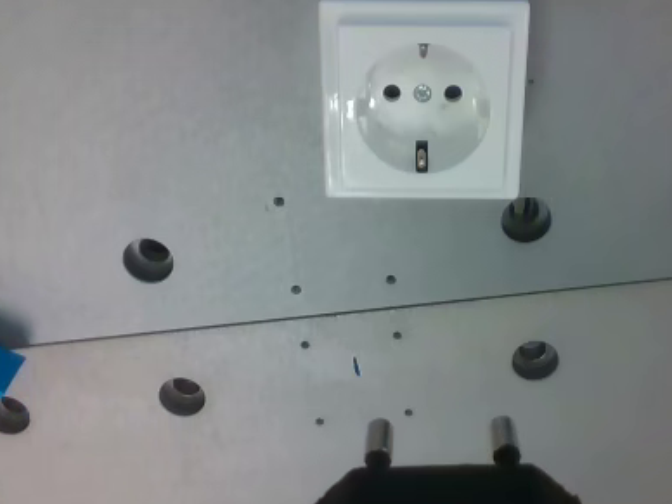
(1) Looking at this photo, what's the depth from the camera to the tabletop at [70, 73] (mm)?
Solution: Roughly 367 millimetres from the viewpoint.
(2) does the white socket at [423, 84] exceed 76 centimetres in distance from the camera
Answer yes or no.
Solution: No.
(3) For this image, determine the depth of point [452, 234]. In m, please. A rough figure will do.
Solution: That's 0.38 metres.
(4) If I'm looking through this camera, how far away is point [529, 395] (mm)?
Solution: It's about 412 millimetres away.
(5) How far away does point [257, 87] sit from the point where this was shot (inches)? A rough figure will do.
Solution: Around 14 inches.
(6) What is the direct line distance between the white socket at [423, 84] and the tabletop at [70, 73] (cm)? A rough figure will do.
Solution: Roughly 12 centimetres.
